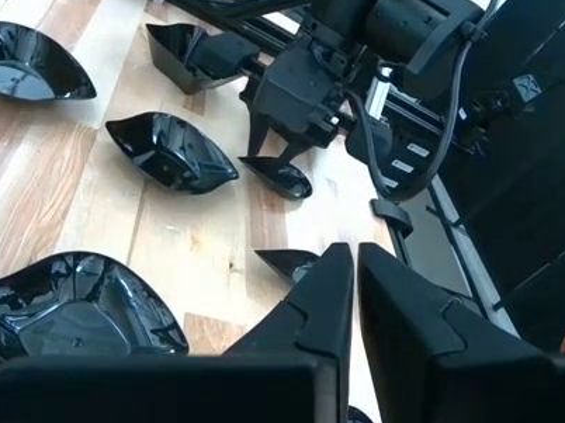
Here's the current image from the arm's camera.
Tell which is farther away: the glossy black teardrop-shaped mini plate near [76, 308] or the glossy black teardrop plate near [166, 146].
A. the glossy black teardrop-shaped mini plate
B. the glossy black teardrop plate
B
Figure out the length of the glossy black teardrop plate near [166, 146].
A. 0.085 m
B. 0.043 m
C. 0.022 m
A
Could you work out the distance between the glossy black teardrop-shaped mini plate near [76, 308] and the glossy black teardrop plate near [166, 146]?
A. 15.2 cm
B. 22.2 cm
A
